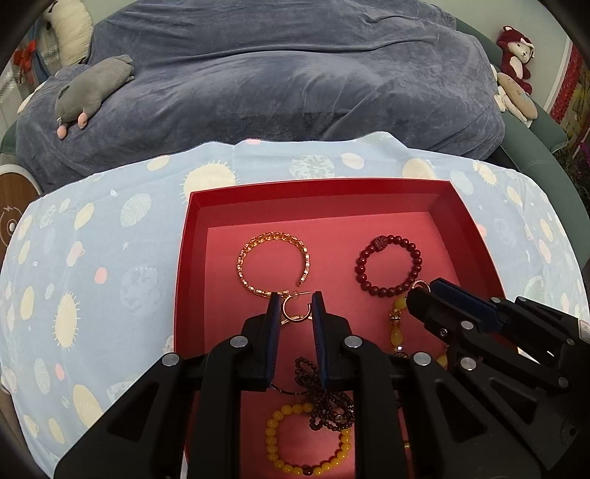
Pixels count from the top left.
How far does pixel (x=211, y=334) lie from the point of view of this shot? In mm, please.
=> Somewhere near 152 mm.
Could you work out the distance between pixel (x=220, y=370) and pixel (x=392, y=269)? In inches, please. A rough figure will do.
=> Close to 7 in.
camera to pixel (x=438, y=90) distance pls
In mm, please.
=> It's roughly 607 mm from the lens.
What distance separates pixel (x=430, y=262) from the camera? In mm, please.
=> 191 mm from the camera.
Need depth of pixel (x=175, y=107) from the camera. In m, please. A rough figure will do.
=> 0.52 m.
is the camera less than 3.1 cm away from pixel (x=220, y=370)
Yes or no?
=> No
